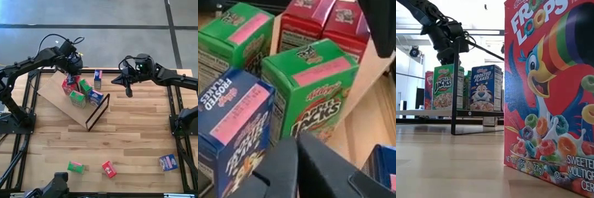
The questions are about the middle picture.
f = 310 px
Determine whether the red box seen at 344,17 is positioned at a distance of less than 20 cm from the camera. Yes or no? no
